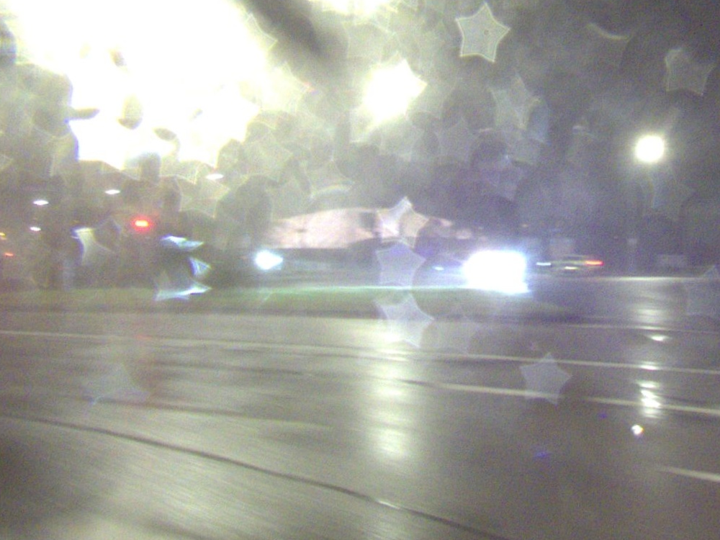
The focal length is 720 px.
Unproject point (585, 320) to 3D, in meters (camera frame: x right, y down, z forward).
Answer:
(4.36, 0.95, 13.51)

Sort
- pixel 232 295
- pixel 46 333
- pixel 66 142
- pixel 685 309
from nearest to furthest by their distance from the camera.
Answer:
pixel 46 333
pixel 685 309
pixel 232 295
pixel 66 142

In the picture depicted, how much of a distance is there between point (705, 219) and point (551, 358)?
5526 centimetres

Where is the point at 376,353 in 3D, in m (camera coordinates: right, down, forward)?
(0.26, 1.13, 10.14)

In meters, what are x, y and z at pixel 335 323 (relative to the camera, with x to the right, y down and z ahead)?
(-0.42, 0.98, 13.81)

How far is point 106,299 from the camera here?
18105 mm

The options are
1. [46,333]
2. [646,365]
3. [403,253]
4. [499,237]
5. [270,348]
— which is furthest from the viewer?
[403,253]

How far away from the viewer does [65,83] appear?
20.4m

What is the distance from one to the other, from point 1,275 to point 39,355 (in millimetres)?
16420

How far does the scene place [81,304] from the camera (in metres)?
17.4

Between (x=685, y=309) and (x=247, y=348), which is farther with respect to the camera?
(x=685, y=309)

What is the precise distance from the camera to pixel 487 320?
45.0ft

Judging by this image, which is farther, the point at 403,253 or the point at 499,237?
the point at 403,253

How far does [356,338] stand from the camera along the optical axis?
38.5 ft

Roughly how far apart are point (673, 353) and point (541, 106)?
680cm

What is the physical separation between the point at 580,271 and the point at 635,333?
1799 inches

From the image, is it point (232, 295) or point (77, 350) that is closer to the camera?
point (77, 350)

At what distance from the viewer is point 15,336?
12703 mm

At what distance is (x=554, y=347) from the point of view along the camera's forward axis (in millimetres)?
10229

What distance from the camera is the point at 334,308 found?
15326 millimetres

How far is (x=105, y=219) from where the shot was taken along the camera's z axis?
4073cm

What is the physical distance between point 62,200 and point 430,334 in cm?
1265

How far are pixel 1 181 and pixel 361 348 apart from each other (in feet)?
45.5
